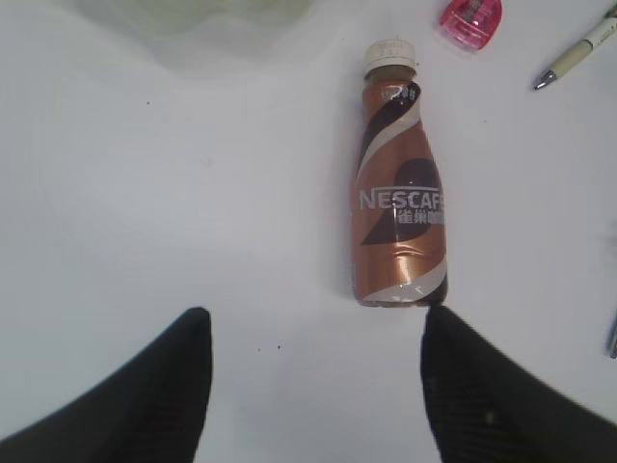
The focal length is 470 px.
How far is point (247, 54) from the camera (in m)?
0.32
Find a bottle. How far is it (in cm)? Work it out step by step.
Pixel: (397, 195)
Edge pixels: (390, 40), (401, 306)
Size in the image = sqrt((401 - 390)^2 + (306 - 40)^2) = 266 px
Actual size ≈ 16.2 cm
Distance from the camera = focal length * actual size / size in the image = 470 * 16.2 / 266 = 28.6 cm
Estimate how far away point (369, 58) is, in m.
0.30
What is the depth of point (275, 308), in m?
0.31
